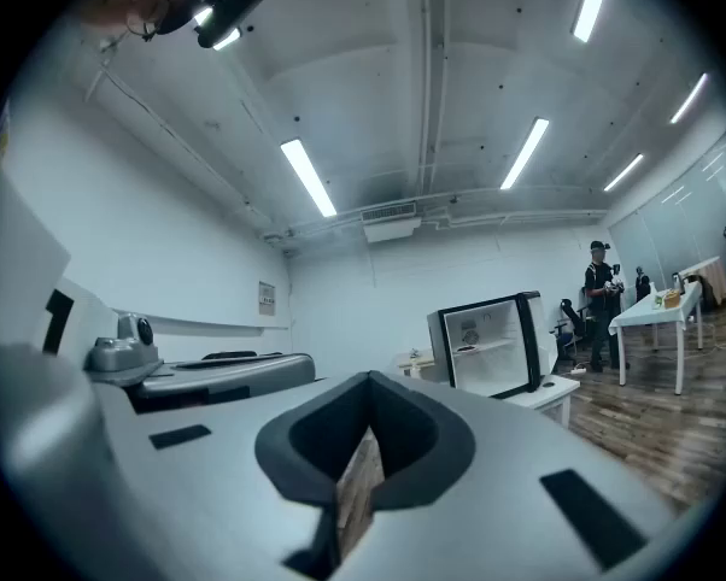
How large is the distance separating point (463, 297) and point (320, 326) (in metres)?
2.621

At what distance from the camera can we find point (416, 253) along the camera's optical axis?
3245 millimetres

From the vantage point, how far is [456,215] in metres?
2.869

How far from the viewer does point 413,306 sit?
3.057m

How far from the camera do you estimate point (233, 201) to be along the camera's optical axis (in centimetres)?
204.7

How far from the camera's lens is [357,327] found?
3158 millimetres

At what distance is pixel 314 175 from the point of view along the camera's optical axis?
1633mm

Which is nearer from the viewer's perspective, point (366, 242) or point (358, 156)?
point (358, 156)

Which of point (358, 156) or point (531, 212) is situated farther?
point (531, 212)

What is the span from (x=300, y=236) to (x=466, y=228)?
10.171 feet

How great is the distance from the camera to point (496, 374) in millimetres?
804

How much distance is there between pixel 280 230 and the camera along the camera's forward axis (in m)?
2.604

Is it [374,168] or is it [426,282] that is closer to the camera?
[374,168]

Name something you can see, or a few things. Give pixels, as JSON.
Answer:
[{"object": "small black fridge", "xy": [492, 340]}]

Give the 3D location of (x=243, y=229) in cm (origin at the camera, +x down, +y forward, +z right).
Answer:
(-93.4, 247.2, -187.2)

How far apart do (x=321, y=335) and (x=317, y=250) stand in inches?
66.97

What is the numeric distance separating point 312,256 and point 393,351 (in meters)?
2.403

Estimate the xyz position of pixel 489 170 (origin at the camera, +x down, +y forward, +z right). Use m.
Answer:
(-2.184, 2.511, 2.280)
